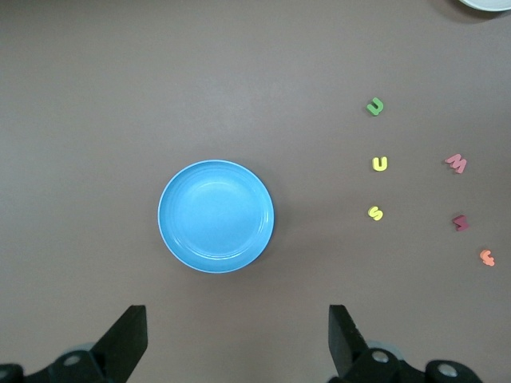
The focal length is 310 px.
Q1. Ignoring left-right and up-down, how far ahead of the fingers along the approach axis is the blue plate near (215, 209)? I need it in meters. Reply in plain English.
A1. Roughly 0.381 m ahead of the tips.

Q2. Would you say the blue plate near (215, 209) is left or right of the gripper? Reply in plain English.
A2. Looks like left.

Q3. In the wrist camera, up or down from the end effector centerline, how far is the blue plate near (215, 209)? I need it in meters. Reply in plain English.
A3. Should be 0.004 m up.

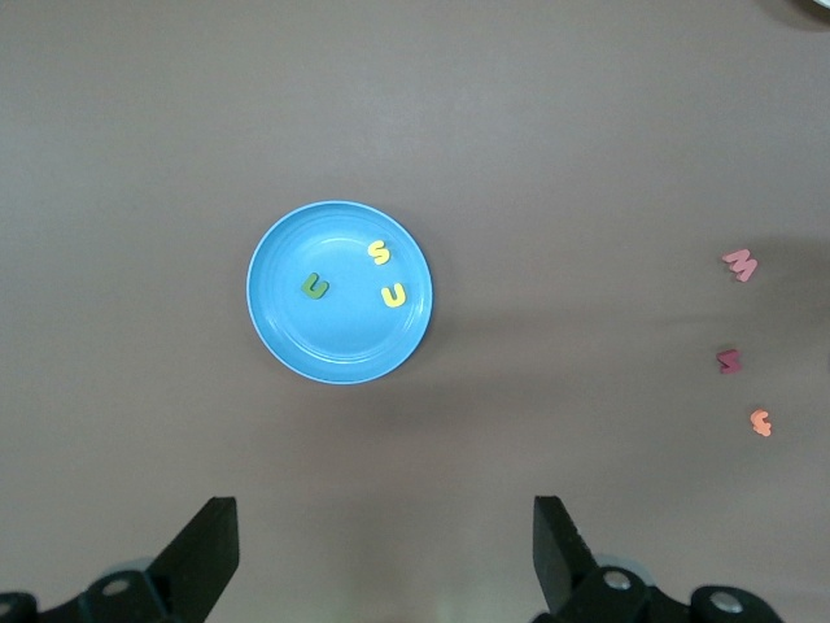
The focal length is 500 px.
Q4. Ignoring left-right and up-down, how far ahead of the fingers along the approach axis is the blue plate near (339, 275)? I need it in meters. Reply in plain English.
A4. Roughly 0.390 m ahead of the tips.

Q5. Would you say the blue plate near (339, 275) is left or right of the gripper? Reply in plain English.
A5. Looks like left.

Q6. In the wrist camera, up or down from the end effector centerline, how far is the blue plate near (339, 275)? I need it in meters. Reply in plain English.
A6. Should be 0.073 m up.

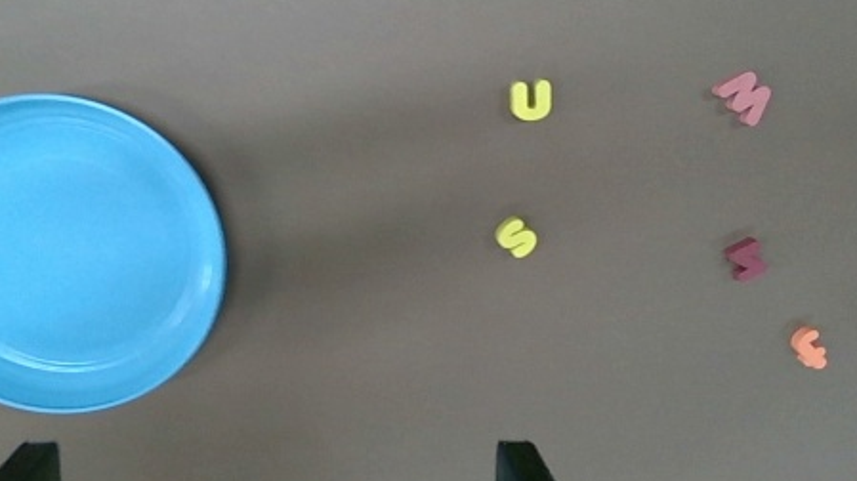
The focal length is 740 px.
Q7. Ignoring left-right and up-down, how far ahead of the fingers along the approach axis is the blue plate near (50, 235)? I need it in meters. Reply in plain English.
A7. Roughly 0.282 m ahead of the tips.

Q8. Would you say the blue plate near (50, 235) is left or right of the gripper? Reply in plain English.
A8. Looks like left.

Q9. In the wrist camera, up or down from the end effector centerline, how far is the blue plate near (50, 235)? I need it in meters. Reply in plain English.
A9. Should be 0.003 m up.

